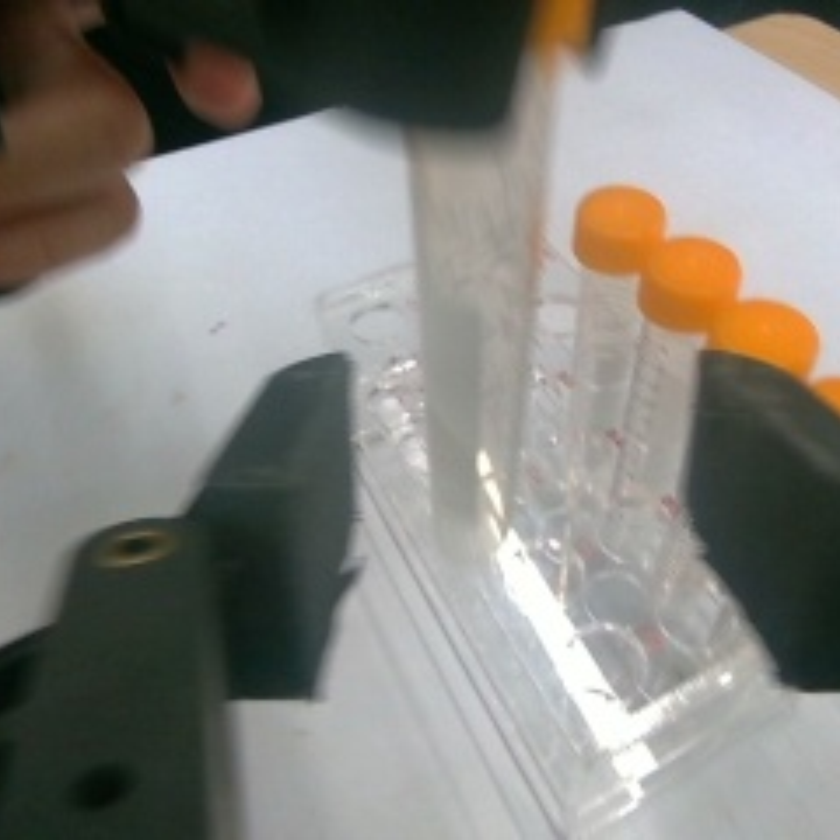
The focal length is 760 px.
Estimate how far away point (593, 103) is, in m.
0.438
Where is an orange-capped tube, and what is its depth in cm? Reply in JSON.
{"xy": [761, 330], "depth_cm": 14.6}
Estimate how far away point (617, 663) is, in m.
0.160
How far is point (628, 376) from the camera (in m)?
0.195
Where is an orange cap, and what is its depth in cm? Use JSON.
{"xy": [621, 215], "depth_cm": 17.2}
